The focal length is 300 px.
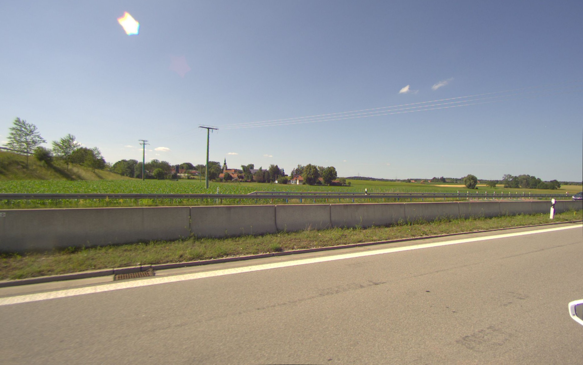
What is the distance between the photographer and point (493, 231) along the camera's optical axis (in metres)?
10.6

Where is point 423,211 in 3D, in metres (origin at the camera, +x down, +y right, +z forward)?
(1.04, 5.17, 11.94)

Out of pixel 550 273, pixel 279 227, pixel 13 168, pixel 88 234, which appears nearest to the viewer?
pixel 550 273

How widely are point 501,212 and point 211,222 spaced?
14.2m

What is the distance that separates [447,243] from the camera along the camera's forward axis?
8002mm

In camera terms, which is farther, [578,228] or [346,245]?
[578,228]

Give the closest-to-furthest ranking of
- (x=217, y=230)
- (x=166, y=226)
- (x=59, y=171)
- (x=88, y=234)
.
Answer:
1. (x=88, y=234)
2. (x=166, y=226)
3. (x=217, y=230)
4. (x=59, y=171)

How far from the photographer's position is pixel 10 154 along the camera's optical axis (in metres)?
60.9

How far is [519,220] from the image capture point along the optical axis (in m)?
13.4

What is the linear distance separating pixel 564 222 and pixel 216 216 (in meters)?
15.5

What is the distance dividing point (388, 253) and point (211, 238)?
4161 millimetres

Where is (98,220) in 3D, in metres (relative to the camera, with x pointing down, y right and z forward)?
(0.72, -4.13, 6.33)

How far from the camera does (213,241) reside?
6934 millimetres

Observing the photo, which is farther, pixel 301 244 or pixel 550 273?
pixel 301 244

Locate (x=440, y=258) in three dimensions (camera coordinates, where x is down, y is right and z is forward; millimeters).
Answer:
(1505, 3121, 6375)

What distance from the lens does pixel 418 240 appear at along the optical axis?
332 inches

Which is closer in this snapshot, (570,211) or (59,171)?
(570,211)

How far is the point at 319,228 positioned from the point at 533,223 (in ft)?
35.5

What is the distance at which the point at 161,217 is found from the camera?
275 inches

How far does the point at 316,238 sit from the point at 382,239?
7.00 feet

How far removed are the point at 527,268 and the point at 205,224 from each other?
22.7 ft

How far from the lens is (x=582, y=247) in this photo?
7844mm

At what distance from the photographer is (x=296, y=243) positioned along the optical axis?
731 cm
